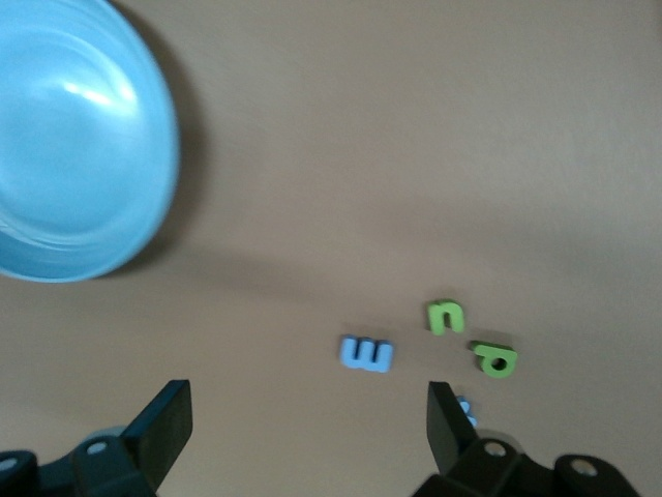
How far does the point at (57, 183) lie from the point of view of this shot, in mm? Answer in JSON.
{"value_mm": 284}
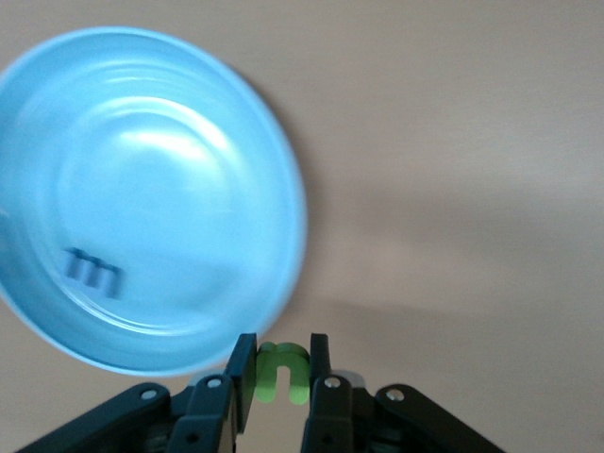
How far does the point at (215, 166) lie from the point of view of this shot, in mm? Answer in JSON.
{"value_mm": 217}
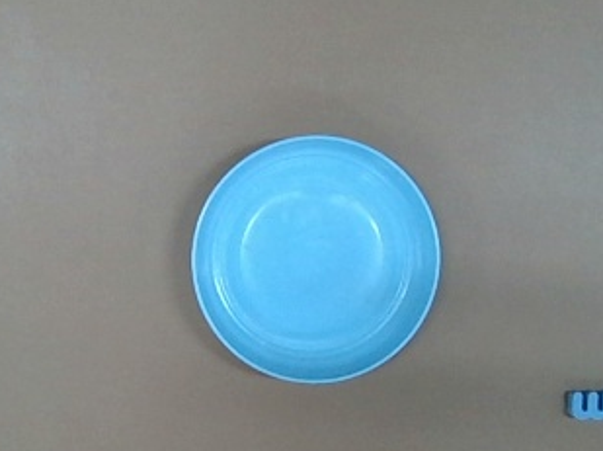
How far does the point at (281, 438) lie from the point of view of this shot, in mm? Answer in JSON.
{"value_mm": 645}
